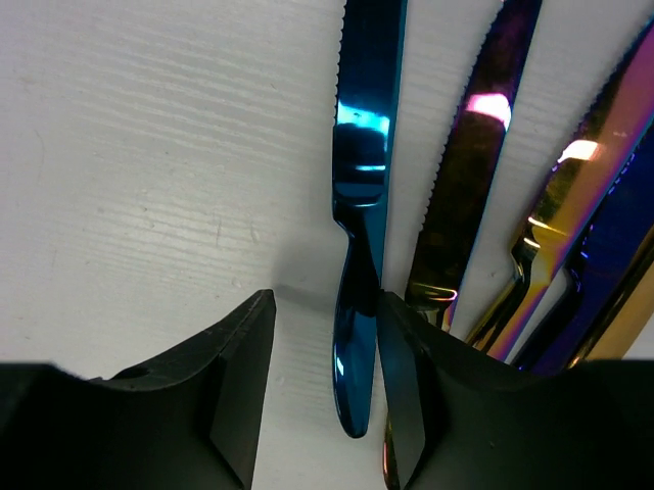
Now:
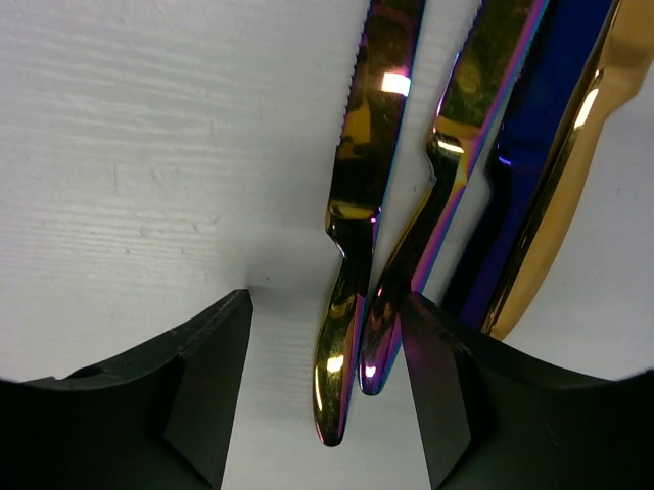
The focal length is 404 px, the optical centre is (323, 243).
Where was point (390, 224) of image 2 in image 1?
[464, 303]
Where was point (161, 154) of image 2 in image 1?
[263, 219]
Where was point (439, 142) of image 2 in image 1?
[524, 238]
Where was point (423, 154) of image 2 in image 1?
[506, 246]
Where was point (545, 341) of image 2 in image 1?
hidden
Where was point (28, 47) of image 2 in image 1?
[165, 119]
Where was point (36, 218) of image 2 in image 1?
[143, 259]
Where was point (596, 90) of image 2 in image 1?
out of view
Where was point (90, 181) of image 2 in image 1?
[196, 233]
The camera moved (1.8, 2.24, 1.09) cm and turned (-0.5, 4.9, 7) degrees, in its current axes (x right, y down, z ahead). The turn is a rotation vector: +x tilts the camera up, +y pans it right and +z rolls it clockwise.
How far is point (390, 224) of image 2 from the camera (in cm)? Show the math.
Same point in image 1: (464, 303)
Lens distortion: small
Corrected for the turn = (464, 303) rotated by (0.5, -4.9, -7) degrees = (432, 283)
Parallax in y = 283 - 224 = 59 px
Pixels from centre = 283 - 243 = 40 px
Depth = (focal length · move down - pixels from centre · move ahead) / parallax = (404 · 2.24 - 40 · 1.09) / 59 = (904.96 - 43.6) / 59 = 861.36 / 59 = 14.6 cm
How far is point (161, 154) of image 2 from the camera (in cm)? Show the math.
Same point in image 1: (263, 219)
Lens distortion: small
Corrected for the turn = (263, 219) rotated by (0.5, -4.9, -7) degrees = (224, 225)
Parallax in y = 225 - 154 = 71 px
Pixels from centre = 225 - 243 = -18 px
Depth = (focal length · move down - pixels from centre · move ahead) / parallax = (404 · 2.24 - (-18) · 1.09) / 71 = (904.96 - (-19.62)) / 71 = 924.58 / 71 = 13.0 cm
